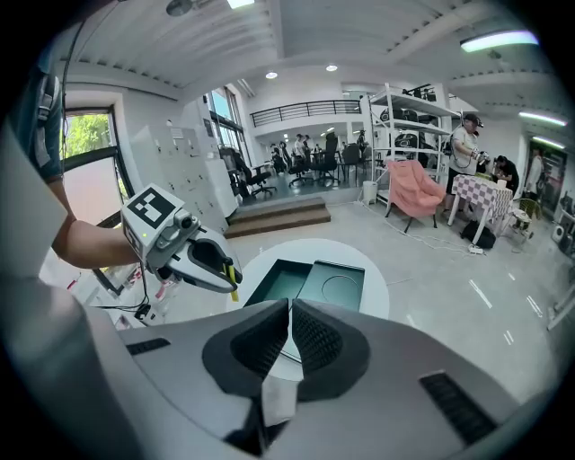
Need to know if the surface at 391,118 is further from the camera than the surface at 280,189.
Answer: nope
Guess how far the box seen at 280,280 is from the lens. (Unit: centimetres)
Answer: 50
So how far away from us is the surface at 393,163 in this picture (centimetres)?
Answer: 184
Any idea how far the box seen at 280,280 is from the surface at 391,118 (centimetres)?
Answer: 297
